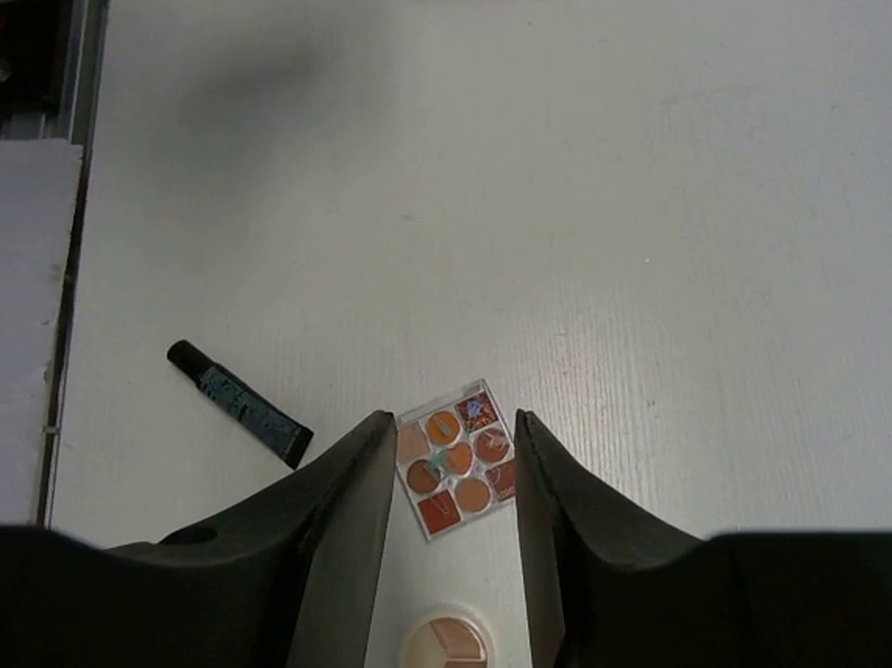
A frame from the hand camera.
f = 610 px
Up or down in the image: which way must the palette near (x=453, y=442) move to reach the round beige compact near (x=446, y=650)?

Down

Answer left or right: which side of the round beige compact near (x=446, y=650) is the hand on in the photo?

Right

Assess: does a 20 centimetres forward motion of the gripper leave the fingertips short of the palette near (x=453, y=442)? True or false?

False

